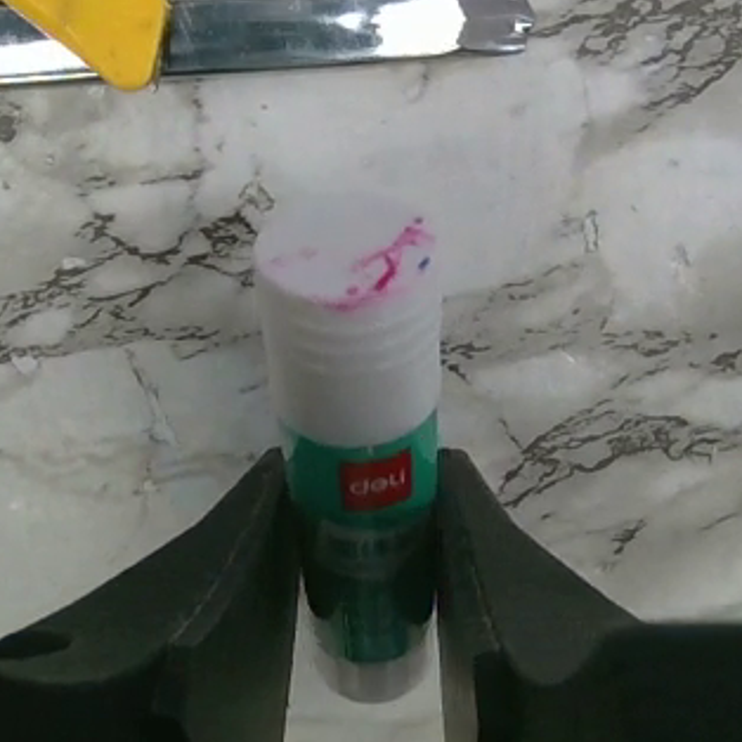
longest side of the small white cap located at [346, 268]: 1.1in
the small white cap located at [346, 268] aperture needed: 0.8in
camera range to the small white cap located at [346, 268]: 3.8in
